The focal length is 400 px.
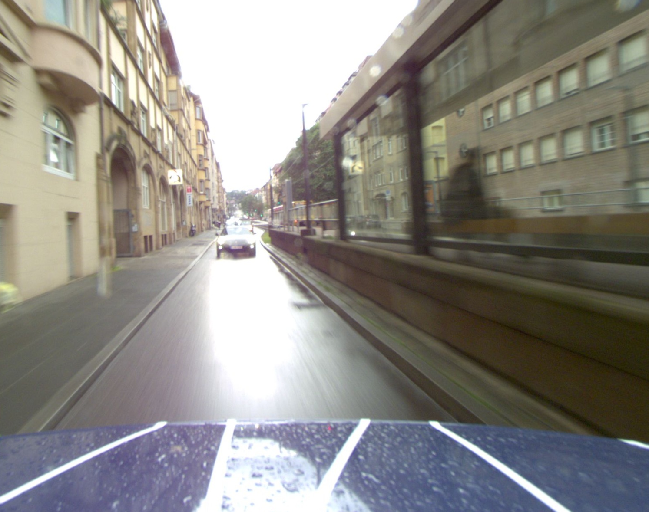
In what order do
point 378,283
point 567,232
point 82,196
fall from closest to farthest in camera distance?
point 378,283 < point 82,196 < point 567,232

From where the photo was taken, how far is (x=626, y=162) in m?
10.6

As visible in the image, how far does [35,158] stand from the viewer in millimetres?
7255

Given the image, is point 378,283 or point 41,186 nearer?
point 378,283

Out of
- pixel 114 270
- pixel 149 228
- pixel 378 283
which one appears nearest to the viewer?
pixel 378 283

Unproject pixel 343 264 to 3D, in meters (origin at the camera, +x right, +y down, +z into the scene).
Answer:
(0.25, 0.15, 7.63)

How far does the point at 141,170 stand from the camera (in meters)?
16.2

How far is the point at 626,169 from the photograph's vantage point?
10473 millimetres

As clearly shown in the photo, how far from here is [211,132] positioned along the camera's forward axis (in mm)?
62448

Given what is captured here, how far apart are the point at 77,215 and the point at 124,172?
6.86 meters

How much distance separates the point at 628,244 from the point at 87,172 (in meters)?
11.5

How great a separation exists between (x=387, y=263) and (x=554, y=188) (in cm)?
2404

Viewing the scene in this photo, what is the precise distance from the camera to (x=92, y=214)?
414 inches

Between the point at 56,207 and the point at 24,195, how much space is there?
1.47 meters

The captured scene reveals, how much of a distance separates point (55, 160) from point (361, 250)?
7847mm

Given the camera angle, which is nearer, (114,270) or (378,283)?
(378,283)

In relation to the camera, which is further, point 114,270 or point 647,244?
point 114,270

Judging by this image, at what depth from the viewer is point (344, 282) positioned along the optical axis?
8075 mm

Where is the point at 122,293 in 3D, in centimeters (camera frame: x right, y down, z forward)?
(-470, 90, 845)

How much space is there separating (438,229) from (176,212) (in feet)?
88.7

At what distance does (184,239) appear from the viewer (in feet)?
96.1

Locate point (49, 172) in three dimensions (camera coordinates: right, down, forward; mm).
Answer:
(-6545, -1962, 8082)

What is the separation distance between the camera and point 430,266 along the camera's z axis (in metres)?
5.75
